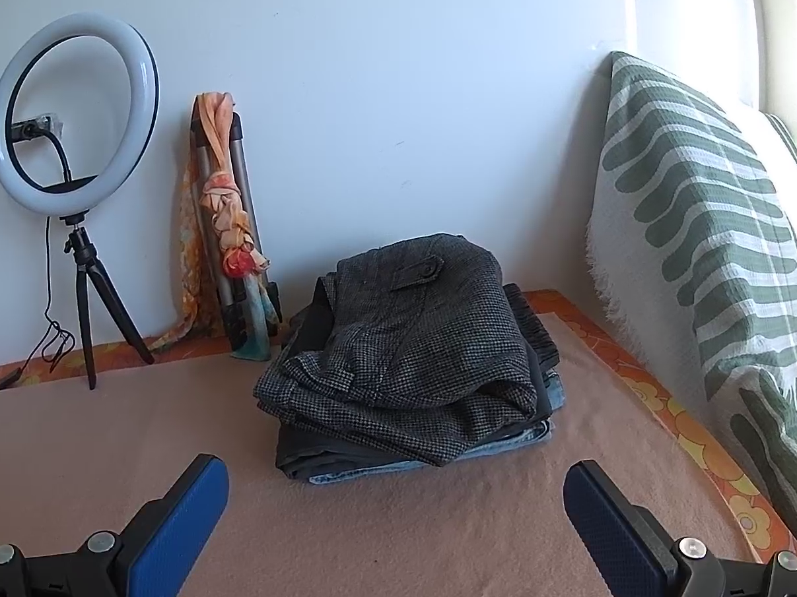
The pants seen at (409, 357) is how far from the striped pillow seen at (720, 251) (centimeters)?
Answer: approximately 40.9 centimeters
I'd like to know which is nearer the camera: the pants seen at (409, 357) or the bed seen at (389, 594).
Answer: the bed
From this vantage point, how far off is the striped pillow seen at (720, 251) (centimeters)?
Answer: approximately 36.9 centimeters
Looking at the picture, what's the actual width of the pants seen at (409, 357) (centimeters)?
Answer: approximately 21.9 centimeters
